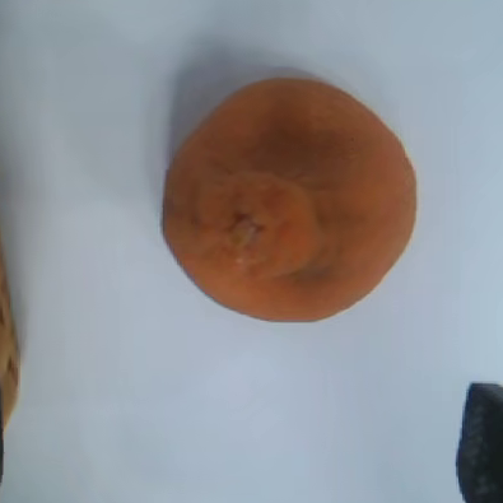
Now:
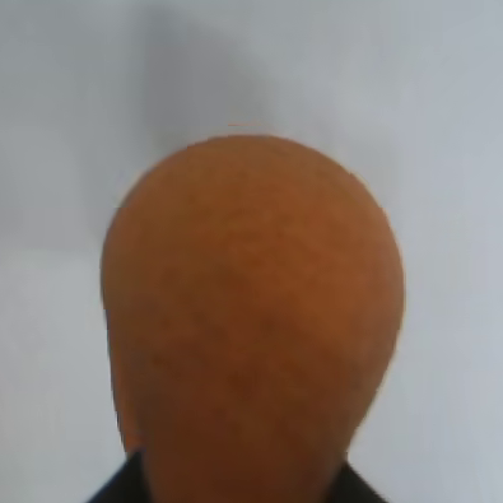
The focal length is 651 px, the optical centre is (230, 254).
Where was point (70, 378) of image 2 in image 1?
[122, 317]
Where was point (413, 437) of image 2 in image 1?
[415, 364]
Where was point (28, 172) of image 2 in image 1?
[94, 137]
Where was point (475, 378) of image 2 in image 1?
[467, 310]
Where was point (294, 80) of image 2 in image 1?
[317, 57]
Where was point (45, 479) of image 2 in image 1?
[97, 408]
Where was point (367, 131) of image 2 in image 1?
[376, 99]
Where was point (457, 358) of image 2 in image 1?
[452, 293]
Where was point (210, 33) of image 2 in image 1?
[249, 19]
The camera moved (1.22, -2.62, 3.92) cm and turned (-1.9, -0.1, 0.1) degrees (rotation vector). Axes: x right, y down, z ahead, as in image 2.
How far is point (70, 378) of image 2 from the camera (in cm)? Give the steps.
In image 1: (122, 317)
Lens distortion: small
Without the rotation = (122, 317) rotated by (1.9, 0.1, -0.1) degrees = (124, 295)
Disparity in y = 295 − 378 = -83 px
Pixels from centre = 295 − 254 = 41 px
Depth = (focal length × move down − pixels from centre × move ahead) / disparity = (651 × (-2.62) − 41 × 3.92) / (-83) = (-1705.62 − 160.72) / (-83) = -1866.34 / (-83) = 22.5 cm
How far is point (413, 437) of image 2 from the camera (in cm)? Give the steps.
In image 1: (415, 364)
Lens distortion: small
Without the rotation = (415, 364) rotated by (1.9, 0.1, -0.1) degrees = (415, 342)
Disparity in y = 342 − 437 = -95 px
Pixels from centre = 342 − 254 = 88 px
Depth = (focal length × move down − pixels from centre × move ahead) / disparity = (651 × (-2.62) − 88 × 3.92) / (-95) = (-1705.62 − 344.96) / (-95) = -2050.58 / (-95) = 21.6 cm
